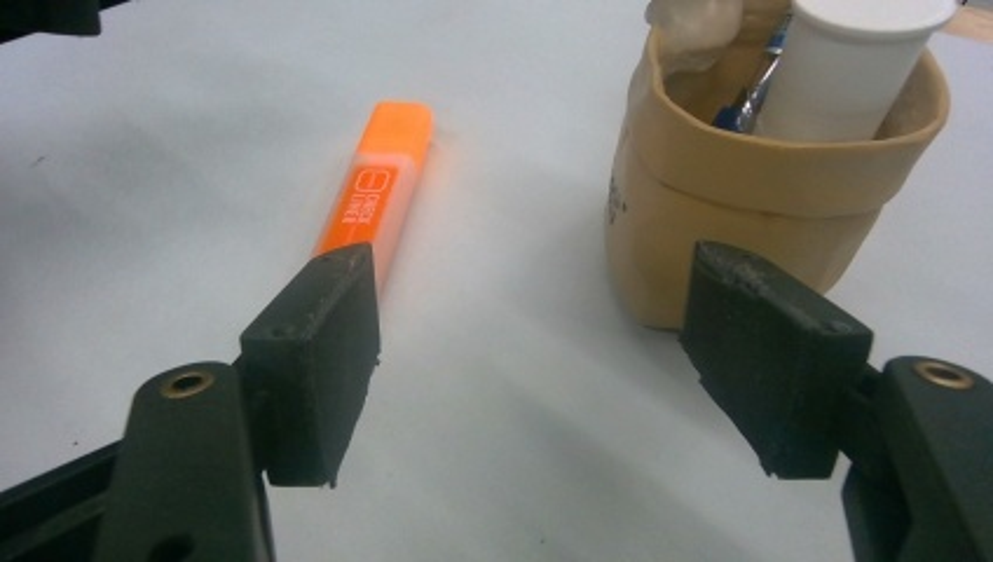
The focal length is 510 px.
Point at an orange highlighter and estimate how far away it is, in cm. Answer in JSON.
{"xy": [366, 216], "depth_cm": 18.2}
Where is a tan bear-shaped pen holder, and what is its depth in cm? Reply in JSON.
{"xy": [781, 197], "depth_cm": 11.2}
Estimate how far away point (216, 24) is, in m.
0.33
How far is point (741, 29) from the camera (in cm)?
14.2
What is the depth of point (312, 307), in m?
0.08
